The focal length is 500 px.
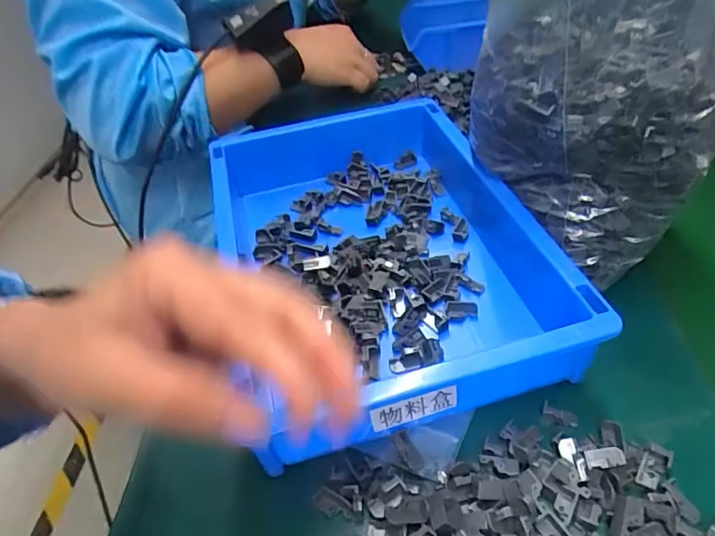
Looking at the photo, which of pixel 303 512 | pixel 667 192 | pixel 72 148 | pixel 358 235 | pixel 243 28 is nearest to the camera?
pixel 303 512

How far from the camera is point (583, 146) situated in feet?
0.971

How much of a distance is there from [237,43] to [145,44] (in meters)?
0.094

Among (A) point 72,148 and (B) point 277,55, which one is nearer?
(B) point 277,55

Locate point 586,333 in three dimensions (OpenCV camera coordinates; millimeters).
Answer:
(122, 35, 257)

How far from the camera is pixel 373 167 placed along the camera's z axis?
1.607ft

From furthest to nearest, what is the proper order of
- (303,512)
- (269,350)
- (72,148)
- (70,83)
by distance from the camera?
1. (72,148)
2. (70,83)
3. (303,512)
4. (269,350)

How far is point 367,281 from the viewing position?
370 millimetres

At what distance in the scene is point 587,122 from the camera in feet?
0.947

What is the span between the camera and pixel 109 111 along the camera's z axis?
1.723 feet

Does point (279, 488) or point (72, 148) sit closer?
point (279, 488)

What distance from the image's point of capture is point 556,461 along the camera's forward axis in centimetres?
26.5

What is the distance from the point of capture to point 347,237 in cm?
41.8

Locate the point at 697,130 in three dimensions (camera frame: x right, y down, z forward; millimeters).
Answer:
(209, -84, 301)

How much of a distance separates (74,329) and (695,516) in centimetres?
30.3

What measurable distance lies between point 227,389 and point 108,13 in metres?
0.479

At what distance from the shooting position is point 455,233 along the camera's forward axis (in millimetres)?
406

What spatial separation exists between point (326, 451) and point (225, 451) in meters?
0.061

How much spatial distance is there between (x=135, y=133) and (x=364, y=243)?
0.277 metres

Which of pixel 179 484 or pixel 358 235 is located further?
pixel 358 235

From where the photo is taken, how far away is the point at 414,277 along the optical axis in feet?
1.210

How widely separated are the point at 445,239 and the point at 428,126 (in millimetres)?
123

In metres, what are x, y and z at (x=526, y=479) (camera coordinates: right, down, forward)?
(0.091, 0.114, 0.259)
